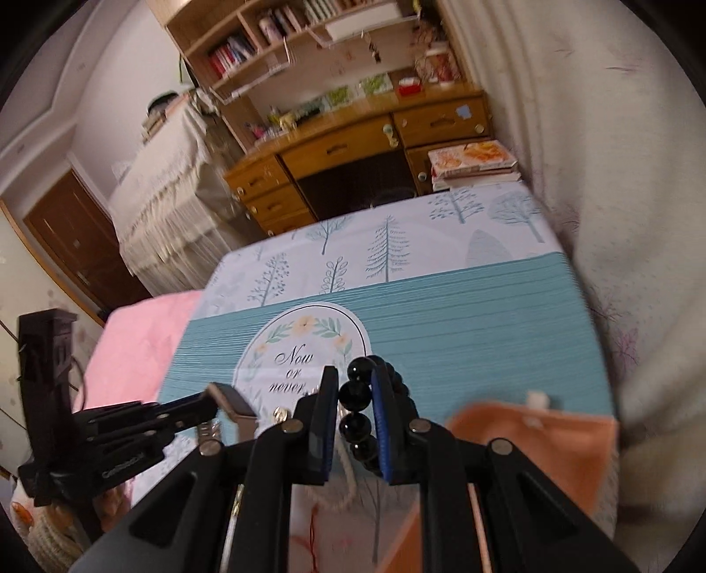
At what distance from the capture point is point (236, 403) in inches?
6.45

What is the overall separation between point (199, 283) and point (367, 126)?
1424 mm

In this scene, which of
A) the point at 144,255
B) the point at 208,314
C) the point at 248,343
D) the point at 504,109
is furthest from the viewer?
the point at 144,255

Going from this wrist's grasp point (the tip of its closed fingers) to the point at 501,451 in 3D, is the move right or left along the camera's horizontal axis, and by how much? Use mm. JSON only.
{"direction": "right", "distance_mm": 39}

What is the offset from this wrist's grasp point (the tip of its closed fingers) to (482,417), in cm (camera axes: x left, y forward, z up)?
(-9.3, 4.2, -4.7)

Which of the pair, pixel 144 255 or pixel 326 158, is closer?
pixel 326 158

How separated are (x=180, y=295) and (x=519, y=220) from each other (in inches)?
43.16

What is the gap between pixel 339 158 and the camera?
957mm

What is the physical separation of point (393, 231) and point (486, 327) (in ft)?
0.713

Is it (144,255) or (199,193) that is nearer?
(199,193)

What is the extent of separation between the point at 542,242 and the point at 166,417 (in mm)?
416

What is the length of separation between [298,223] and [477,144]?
2.908ft

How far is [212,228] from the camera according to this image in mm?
1245

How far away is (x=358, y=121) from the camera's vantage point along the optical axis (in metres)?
0.820

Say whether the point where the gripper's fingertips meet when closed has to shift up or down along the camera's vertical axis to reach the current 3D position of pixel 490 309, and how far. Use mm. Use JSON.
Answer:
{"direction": "up", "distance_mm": 31}

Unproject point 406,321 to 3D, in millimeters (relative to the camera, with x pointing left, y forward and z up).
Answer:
(-58, 295, -19)

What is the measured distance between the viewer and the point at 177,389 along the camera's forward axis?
1.280 feet

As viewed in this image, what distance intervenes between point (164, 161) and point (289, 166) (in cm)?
84.9

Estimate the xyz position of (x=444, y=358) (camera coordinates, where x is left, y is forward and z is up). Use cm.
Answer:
(-8.8, 25.1, -5.3)

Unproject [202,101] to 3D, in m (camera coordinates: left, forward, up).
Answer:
(0.768, 0.912, 1.024)

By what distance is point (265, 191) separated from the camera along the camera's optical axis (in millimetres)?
1136

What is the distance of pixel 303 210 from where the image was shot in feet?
3.917

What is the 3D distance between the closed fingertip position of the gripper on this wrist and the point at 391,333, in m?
0.170

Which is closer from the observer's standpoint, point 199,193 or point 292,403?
point 292,403

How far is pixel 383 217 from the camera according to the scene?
43.7cm

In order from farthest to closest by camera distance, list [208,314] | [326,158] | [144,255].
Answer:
[144,255], [326,158], [208,314]

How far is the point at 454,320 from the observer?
0.271 metres
